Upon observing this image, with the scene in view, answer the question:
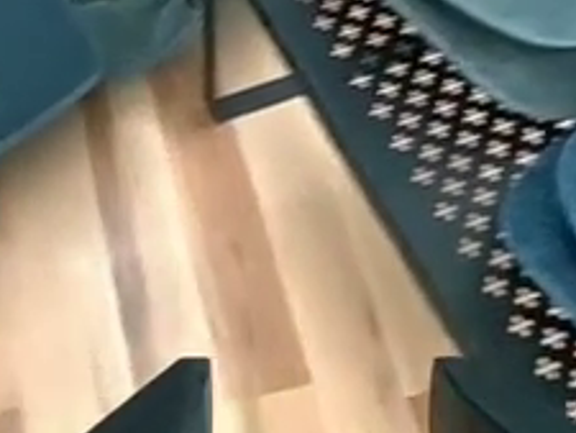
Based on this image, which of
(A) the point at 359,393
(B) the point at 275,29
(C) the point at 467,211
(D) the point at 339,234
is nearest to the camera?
(C) the point at 467,211

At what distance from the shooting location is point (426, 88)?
32.6cm

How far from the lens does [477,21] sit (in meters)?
0.29

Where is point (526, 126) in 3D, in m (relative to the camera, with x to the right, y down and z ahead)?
(0.089, -0.034, 0.318)

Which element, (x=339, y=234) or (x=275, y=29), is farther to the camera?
(x=339, y=234)

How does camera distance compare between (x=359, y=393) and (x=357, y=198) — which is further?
(x=357, y=198)

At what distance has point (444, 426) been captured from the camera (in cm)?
9.8

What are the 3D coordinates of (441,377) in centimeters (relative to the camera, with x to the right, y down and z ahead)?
(1.8, 1.9, 9.9)

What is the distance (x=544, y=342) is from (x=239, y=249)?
21.6 centimetres

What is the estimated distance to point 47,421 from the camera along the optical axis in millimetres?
401

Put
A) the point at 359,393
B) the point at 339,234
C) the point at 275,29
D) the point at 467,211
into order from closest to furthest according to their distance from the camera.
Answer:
the point at 467,211
the point at 275,29
the point at 359,393
the point at 339,234

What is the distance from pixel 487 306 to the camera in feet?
0.92

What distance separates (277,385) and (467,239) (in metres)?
0.16

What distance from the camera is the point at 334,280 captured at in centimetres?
45.3

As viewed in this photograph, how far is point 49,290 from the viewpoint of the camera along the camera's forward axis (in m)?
0.44

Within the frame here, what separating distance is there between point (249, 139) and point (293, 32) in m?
0.16

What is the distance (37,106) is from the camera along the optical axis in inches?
18.28

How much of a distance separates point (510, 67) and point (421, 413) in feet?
0.64

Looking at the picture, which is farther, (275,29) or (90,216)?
(90,216)

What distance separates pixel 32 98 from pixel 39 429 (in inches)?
7.35

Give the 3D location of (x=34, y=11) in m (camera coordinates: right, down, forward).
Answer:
(-0.154, -0.124, 0.499)

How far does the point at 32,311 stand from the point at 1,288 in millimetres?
23

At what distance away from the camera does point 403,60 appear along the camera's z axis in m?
0.33
